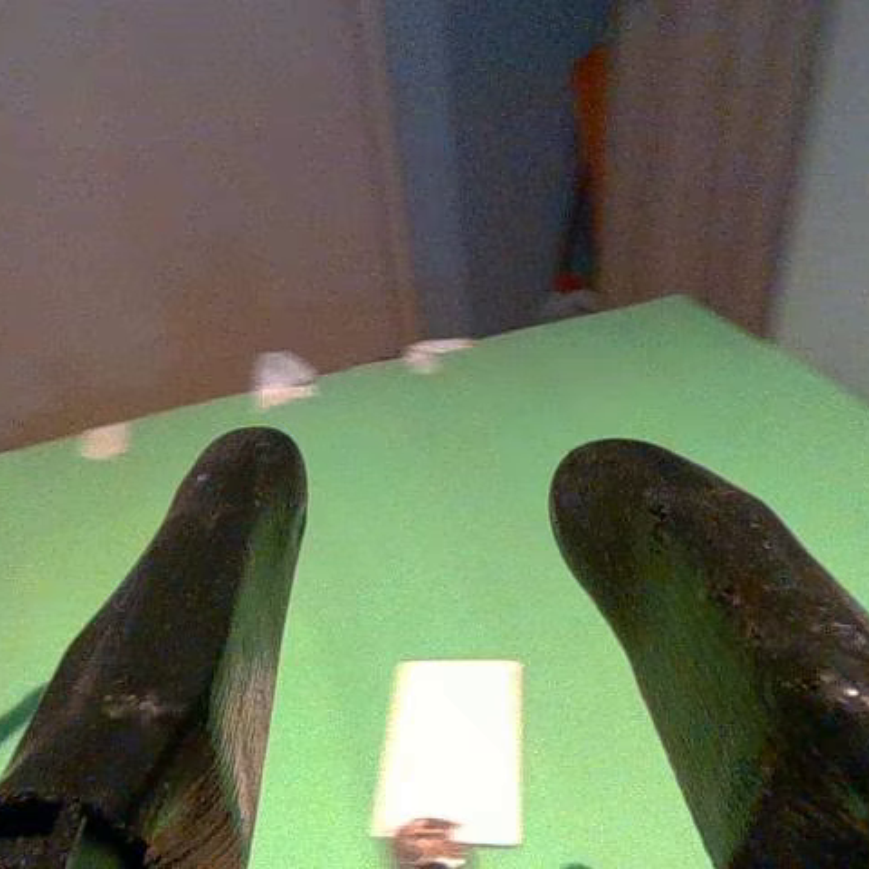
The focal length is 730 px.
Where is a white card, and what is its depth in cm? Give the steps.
Location: (449, 748)
Edges: (447, 659), (447, 821)
Size in pixels = 821 - 659 = 162 px
Physical size ~ 6.4 cm
Distance from the camera = focal length * physical size / size in pixels = 730 * 6.4 / 162 = 28.8 cm
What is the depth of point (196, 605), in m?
0.063
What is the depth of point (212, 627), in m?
0.062
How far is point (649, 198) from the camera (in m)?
0.824
